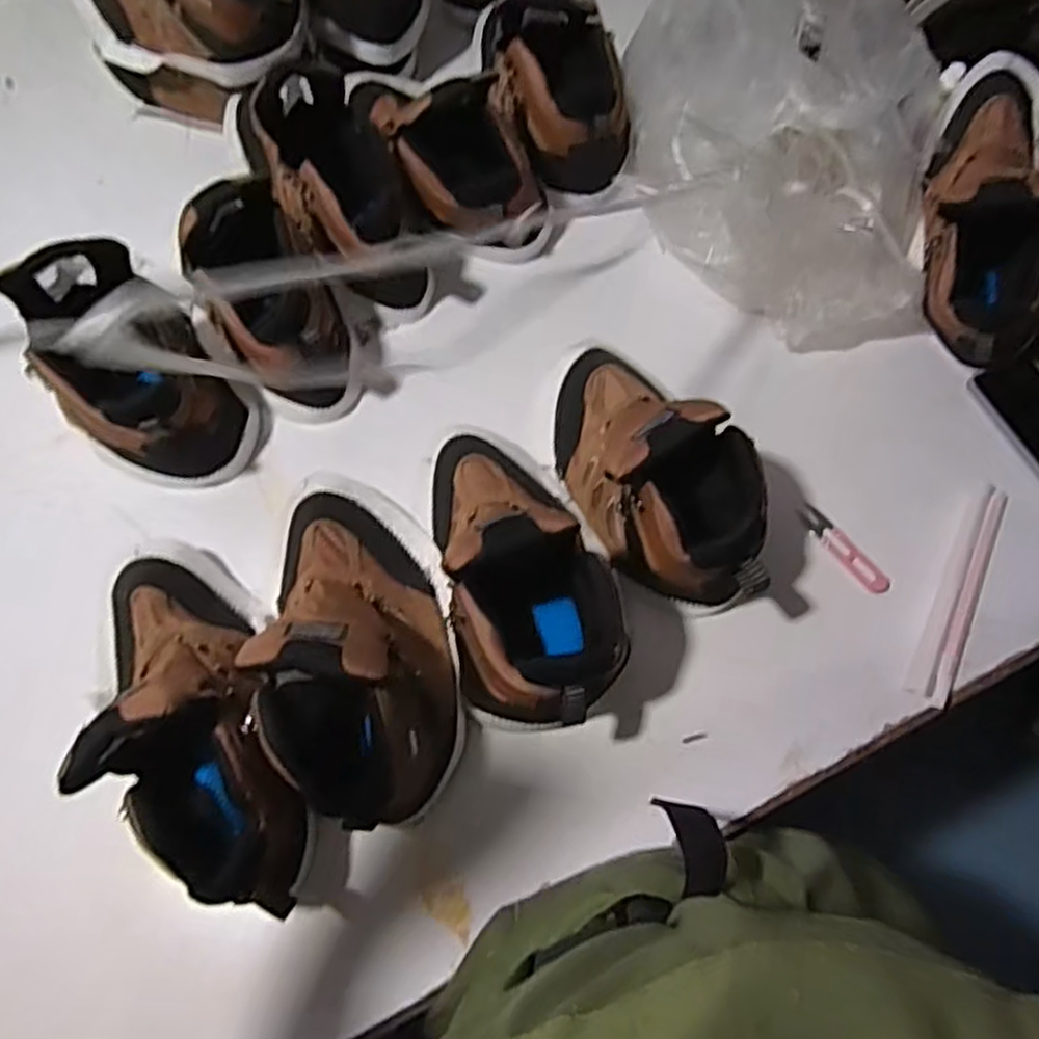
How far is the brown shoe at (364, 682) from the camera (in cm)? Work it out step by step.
Opposite edges: (306, 494), (409, 822)
Real size across the line of sight ≈ 26.2 cm
Apparent size = √((409 − 306)² + (822 − 494)²) = 344 px
Focal length ≈ 790 px
Depth = focal length × real size / apparent size = 790 × 26.2 / 344 = 60.2 cm
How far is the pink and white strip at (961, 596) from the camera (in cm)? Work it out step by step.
Opposite edges: (995, 486), (923, 699)
Real size across the line of sight ≈ 19.8 cm
Apparent size = √((995 − 923)² + (699 − 486)²) = 225 px
Depth = focal length × real size / apparent size = 790 × 19.8 / 225 = 69.5 cm
